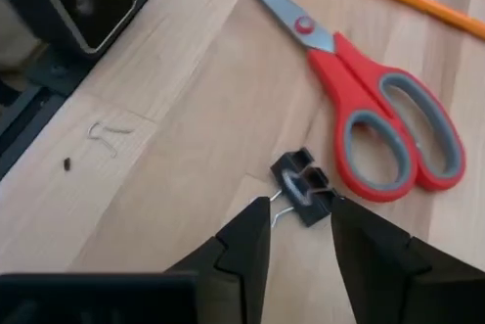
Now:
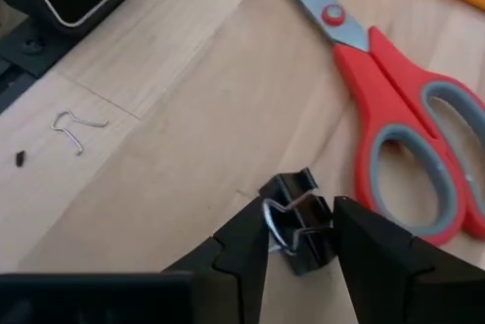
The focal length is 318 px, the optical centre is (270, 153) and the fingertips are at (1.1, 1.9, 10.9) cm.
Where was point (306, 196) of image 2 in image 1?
[307, 168]
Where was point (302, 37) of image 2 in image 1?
[281, 46]
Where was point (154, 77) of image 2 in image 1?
[164, 89]
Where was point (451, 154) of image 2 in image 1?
[405, 128]
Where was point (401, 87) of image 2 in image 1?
[363, 80]
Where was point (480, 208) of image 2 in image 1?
[428, 167]
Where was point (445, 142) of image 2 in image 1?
[400, 120]
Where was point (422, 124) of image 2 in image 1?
[382, 108]
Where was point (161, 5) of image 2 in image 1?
[160, 27]
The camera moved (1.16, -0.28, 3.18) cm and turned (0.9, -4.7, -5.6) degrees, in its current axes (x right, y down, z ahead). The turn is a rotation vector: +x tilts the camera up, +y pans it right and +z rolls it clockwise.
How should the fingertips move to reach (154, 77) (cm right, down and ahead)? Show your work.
In image 1: (164, 89)
Lens distortion: small
With the camera's turn undone = (164, 89) rotated by (-0.9, 4.7, 5.6) degrees = (199, 87)
Disparity in x = 199 − 154 = 45 px
Pixels from centre = 199 − 270 = -71 px
Depth = (focal length × move right − pixels from centre × move ahead) / disparity = (318 × 1.16 − (-71) × 3.18) / 45 = (368.88 − (-225.78)) / 45 = 594.66 / 45 = 13.2 cm
Right of the camera = (x − centre x) × depth / focal length = (154 − 270) × 13.2 / 318 = -4.8 cm
Down from the camera = (y − centre y) × depth / focal length = (77 − 153) × 13.2 / 318 = -3.2 cm
Offset = (right, down, depth) − fingertips = (-4.8, -3.2, 13.2) − (1.1, 1.9, 10.9) = (-5.9, -5.1, 2.3) cm
Between the fingers? no
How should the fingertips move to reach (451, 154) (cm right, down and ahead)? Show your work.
In image 1: (405, 128)
Lens distortion: small
With the camera's turn undone = (405, 128) rotated by (-0.9, 4.7, 5.6) degrees = (438, 147)
Disparity in x = 438 − 451 = -13 px
Pixels from centre = 438 − 270 = 168 px
Depth = (focal length × move right − pixels from centre × move ahead) / disparity = (318 × 1.16 − 168 × 3.18) / (-13) = (368.88 − 534.24) / (-13) = -165.36 / (-13) = 12.7 cm
Right of the camera = (x − centre x) × depth / focal length = (451 − 270) × 12.7 / 318 = 7.2 cm
Down from the camera = (y − centre y) × depth / focal length = (154 − 153) × 12.7 / 318 = 0.0 cm
Offset = (right, down, depth) − fingertips = (7.2, 0.0, 12.7) − (1.1, 1.9, 10.9) = (6.1, -1.9, 1.8) cm
Between the fingers? no
